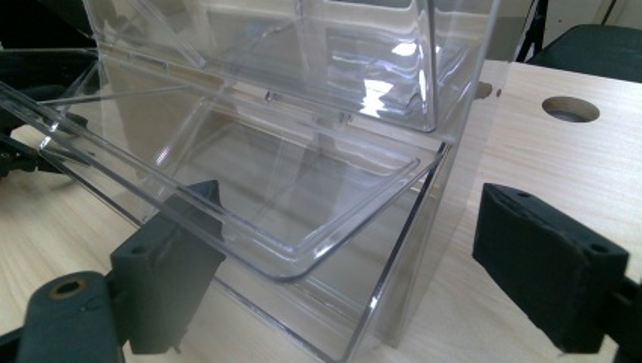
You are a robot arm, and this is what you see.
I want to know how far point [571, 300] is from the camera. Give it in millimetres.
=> ~68 millimetres.
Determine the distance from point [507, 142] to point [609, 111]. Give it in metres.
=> ~0.123 metres.
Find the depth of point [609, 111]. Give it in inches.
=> ~13.1 inches.
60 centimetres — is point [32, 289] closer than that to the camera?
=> Yes.
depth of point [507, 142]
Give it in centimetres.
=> ~31.3 centimetres.
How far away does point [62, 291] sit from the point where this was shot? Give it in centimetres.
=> ~6.1 centimetres.
